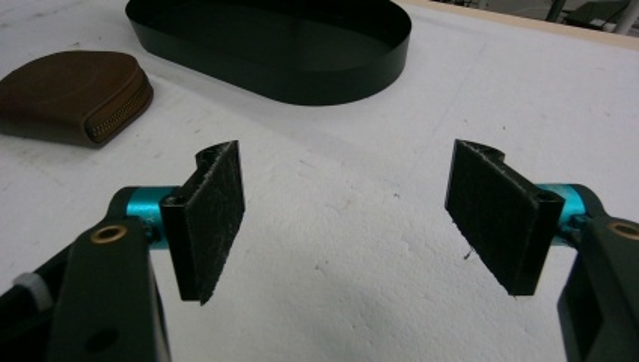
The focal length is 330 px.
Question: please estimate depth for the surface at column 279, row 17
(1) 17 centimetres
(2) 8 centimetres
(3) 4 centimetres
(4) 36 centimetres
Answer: 4

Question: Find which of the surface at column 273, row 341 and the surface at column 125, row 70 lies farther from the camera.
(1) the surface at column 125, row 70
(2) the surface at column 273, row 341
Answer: 1

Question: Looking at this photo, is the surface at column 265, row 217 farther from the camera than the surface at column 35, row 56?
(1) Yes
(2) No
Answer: 2

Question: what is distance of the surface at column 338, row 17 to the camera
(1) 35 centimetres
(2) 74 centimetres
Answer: 1

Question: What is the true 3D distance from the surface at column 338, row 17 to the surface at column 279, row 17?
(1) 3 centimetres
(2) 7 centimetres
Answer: 2

